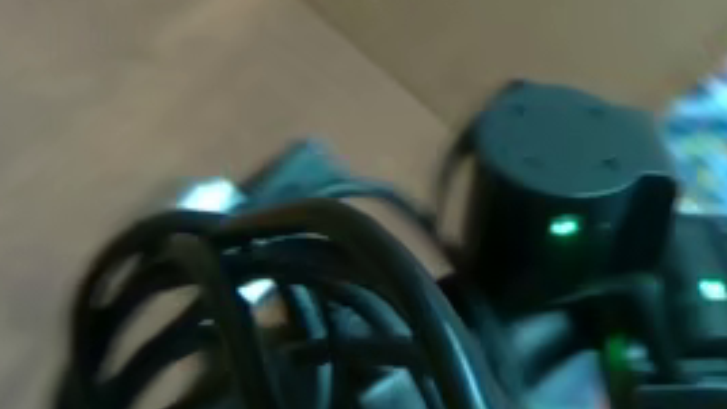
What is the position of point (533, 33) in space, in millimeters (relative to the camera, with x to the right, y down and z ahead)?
(182, -183, 923)

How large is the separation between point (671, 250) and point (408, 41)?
658 millimetres

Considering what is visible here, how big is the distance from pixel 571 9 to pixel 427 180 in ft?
0.77

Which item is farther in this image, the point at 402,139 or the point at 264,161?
the point at 402,139

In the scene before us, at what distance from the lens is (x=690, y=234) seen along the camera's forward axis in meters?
0.34

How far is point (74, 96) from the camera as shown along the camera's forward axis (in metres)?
0.66

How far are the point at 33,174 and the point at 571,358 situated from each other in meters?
0.39

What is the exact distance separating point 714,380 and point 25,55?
0.52 meters

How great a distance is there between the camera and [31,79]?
2.111 ft

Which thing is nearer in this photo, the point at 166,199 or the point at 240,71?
the point at 166,199

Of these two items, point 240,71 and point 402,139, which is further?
point 402,139

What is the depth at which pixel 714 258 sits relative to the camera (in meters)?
0.34

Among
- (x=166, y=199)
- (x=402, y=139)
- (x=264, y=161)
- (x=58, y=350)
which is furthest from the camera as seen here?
(x=402, y=139)

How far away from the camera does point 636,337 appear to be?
32.3 cm

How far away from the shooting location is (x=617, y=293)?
12.57 inches

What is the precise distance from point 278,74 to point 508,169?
0.59m

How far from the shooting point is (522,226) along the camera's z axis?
0.29 m

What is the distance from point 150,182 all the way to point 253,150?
0.12 m

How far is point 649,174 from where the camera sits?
28.4 centimetres

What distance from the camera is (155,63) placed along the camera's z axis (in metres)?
0.74

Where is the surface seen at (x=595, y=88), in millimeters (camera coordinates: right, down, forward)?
(256, -128, 941)

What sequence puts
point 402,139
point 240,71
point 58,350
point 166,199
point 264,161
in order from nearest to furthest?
point 58,350 → point 166,199 → point 264,161 → point 240,71 → point 402,139

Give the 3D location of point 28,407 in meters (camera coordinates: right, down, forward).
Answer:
(-0.169, 0.105, 0.499)
